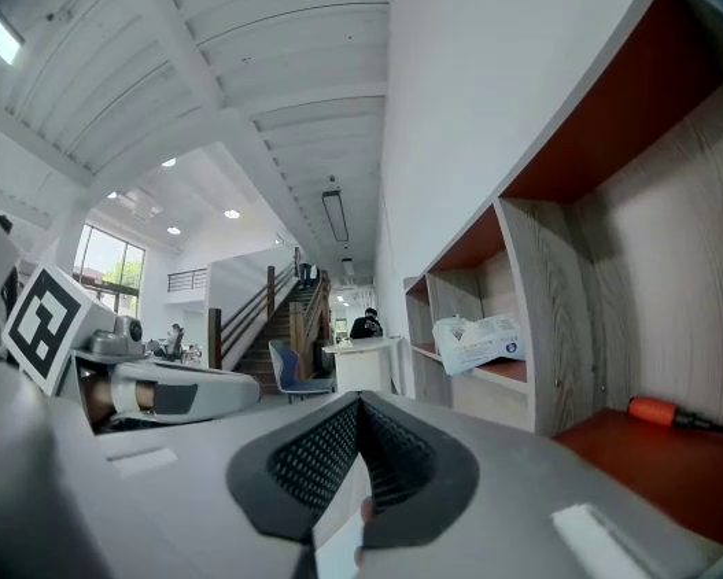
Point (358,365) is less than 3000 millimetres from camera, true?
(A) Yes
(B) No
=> A
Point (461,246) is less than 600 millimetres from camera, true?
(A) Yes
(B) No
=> A
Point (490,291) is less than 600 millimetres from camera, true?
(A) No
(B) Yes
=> B
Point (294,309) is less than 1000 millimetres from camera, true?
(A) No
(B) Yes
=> A
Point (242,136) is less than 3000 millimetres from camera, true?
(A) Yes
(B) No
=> A
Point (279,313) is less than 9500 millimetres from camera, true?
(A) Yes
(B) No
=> A
